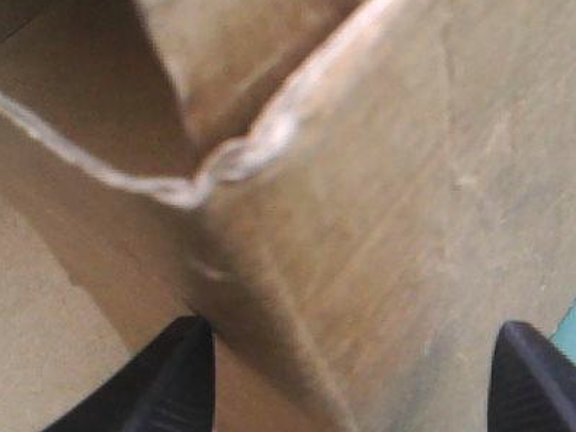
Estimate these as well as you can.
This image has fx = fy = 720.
[INFO] farthest of the point at column 383, row 330 and the point at column 237, row 205: The point at column 383, row 330.
[INFO] the point at column 370, row 370 observed depth: 11.4 cm.
[INFO] measured depth of the point at column 552, row 297: 19.7 cm.
[INFO] 3D distance between the point at column 266, row 191 and the point at column 498, row 112: 5.0 cm.
[INFO] front-most of the point at column 498, row 112, the point at column 266, row 191: The point at column 266, row 191.
